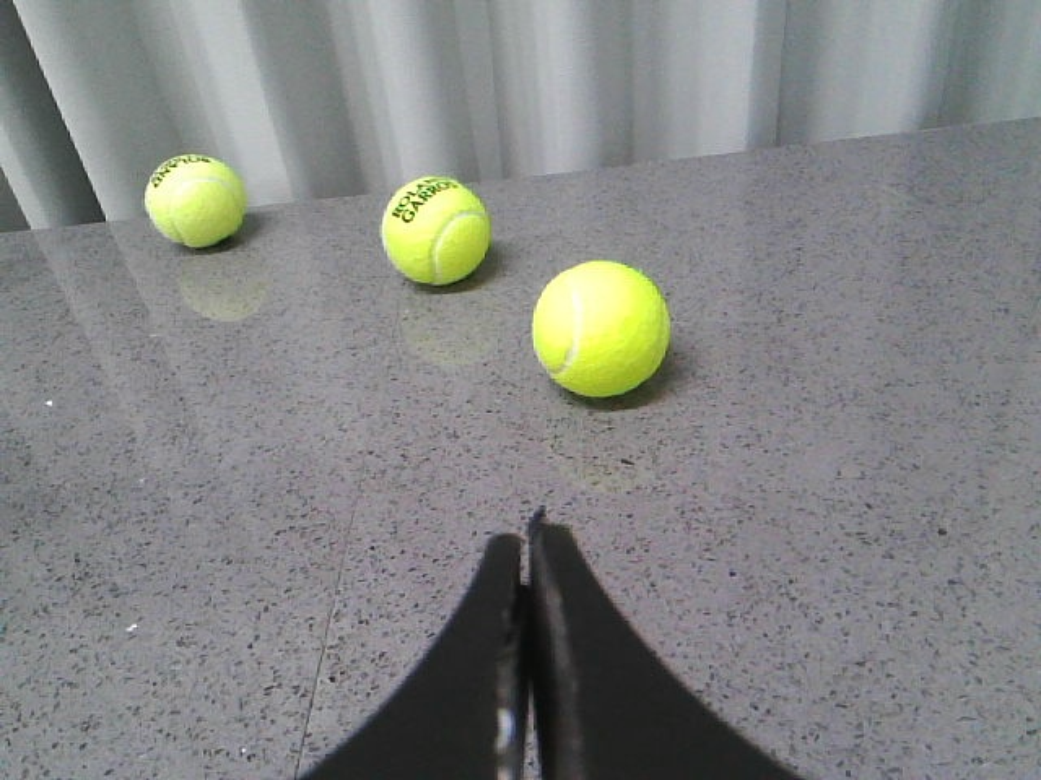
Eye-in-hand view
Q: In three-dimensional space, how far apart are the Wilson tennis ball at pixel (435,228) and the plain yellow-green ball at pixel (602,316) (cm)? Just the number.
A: 15.3
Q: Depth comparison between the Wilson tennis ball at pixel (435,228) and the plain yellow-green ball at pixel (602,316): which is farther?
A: Wilson tennis ball
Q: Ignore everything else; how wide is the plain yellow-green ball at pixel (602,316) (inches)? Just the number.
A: 2.6
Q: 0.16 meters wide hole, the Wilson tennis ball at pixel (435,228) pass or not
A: Yes.
